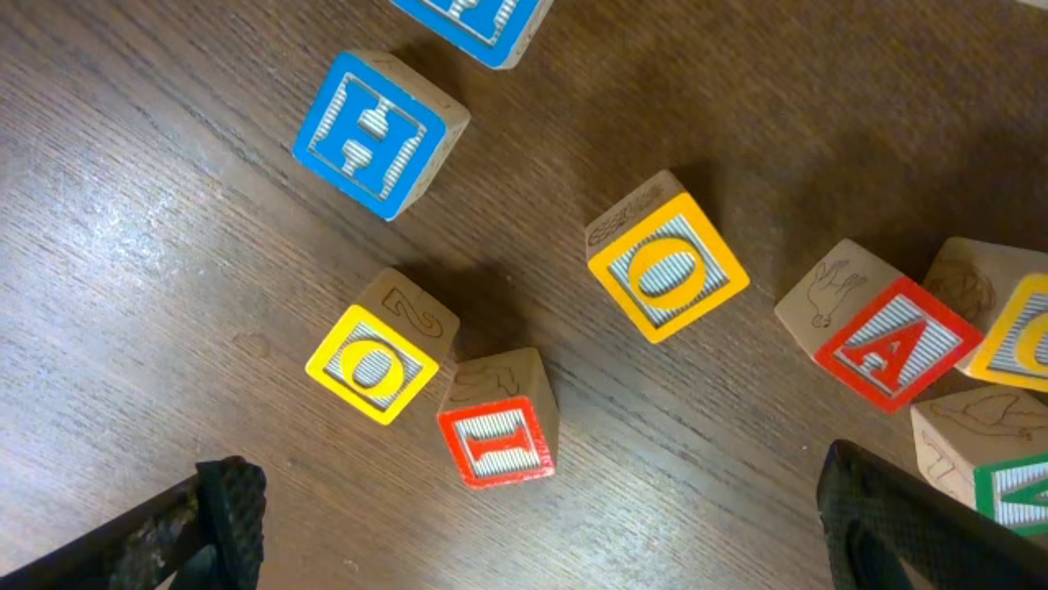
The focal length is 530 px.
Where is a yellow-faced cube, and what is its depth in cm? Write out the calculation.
Pixel: (664, 264)
Opposite edges: (613, 296), (711, 223)
Size in pixels = sqrt((711 - 613)^2 + (296 - 223)^2) = 122 px
Actual size ≈ 3.0 cm
Distance = focal length * actual size / size in pixels = 530 * 3.0 / 122 = 13.0 cm
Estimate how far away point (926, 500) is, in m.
0.067
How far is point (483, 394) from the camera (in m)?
0.161
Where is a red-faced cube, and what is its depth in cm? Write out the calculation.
Pixel: (496, 417)
Opposite edges: (485, 357), (512, 482)
Size in pixels = sqrt((512 - 485)^2 + (482 - 357)^2) = 128 px
Actual size ≈ 4.1 cm
Distance = focal length * actual size / size in pixels = 530 * 4.1 / 128 = 17.0 cm
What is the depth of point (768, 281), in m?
0.163
